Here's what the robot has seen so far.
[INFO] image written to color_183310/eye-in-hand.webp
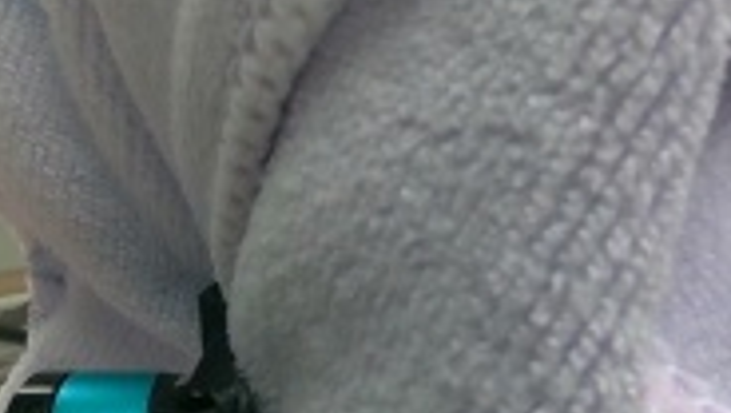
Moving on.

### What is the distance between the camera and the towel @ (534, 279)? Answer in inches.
2.2

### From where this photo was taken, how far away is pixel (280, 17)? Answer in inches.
2.5

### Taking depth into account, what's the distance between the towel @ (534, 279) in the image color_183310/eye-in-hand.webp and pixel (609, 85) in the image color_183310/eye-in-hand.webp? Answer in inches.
0.5

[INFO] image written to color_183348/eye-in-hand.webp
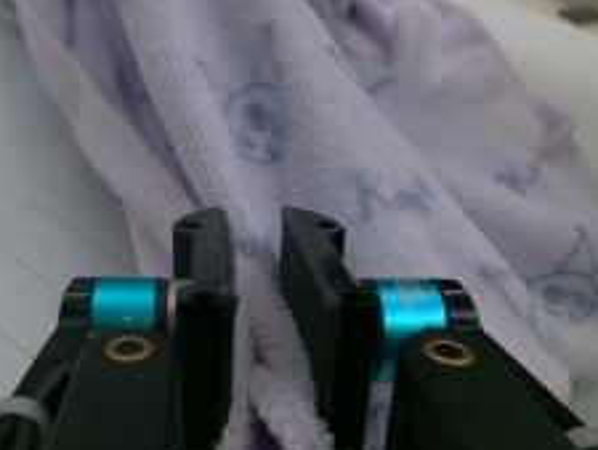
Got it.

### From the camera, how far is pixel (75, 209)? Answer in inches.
6.9

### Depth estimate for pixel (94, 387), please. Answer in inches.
2.3

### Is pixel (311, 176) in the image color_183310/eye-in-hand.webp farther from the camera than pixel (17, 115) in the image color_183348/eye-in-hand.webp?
No.

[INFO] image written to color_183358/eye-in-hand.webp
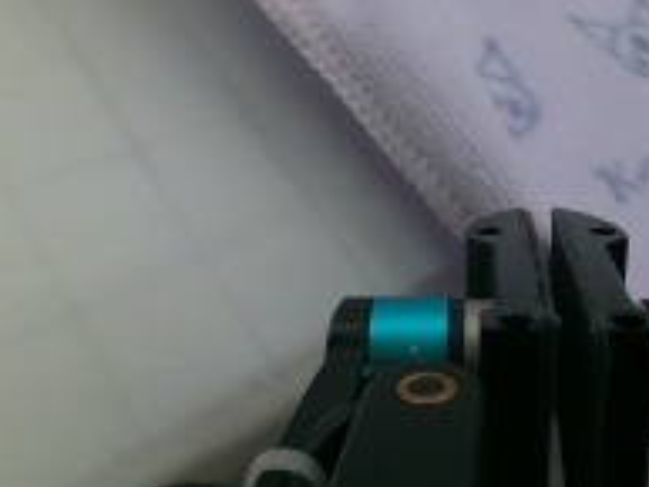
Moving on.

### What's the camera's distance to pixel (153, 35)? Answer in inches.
6.8

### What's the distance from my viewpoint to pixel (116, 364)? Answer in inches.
5.4

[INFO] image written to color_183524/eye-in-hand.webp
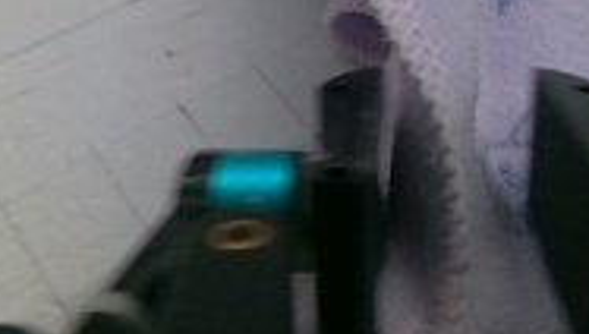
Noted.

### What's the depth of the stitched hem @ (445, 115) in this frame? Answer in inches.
3.4

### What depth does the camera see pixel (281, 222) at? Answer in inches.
2.8

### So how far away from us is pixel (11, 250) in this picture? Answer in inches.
5.4

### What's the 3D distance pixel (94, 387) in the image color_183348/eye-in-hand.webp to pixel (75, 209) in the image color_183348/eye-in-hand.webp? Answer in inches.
5.0

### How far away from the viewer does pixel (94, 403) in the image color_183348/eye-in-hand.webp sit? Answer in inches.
2.2

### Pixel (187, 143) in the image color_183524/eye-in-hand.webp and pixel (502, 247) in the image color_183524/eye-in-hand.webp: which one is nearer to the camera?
pixel (502, 247) in the image color_183524/eye-in-hand.webp

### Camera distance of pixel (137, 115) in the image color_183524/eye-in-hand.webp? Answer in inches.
6.0

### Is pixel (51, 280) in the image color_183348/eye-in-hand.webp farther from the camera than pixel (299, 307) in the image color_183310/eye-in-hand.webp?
Yes.

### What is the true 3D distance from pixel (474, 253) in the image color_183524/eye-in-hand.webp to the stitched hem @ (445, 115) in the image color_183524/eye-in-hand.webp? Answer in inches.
0.7

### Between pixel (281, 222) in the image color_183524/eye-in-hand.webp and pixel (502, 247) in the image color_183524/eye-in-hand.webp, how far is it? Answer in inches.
1.4

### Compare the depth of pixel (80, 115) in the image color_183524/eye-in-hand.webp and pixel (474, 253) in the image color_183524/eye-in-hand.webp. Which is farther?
pixel (80, 115) in the image color_183524/eye-in-hand.webp

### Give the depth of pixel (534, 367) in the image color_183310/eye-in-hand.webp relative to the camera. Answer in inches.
2.2

